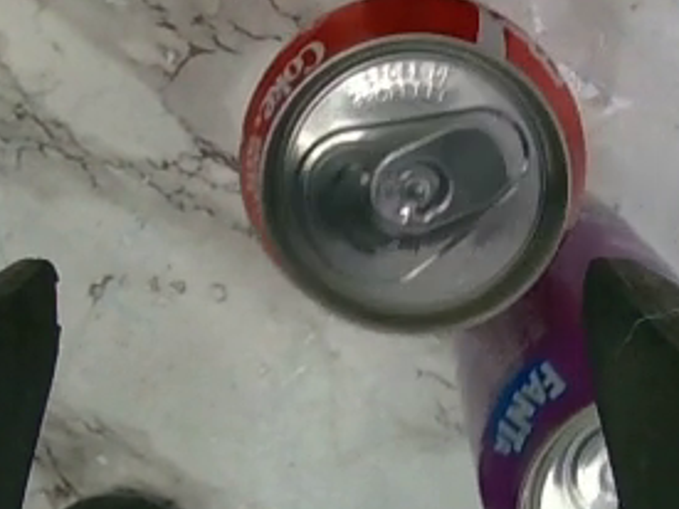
Please compare the spot at [134, 290] and the spot at [559, 369] and say which is nearer to the camera. Answer: The spot at [559, 369].
Do you think the spot at [277, 166] or the spot at [225, 142] is closer to the camera? Answer: The spot at [277, 166].
Give me the range from the camera to the spot at [146, 354]. Answer: Roughly 30.7 cm.
Guess how far the spot at [169, 75] is from the lens. Answer: Roughly 27.9 cm.
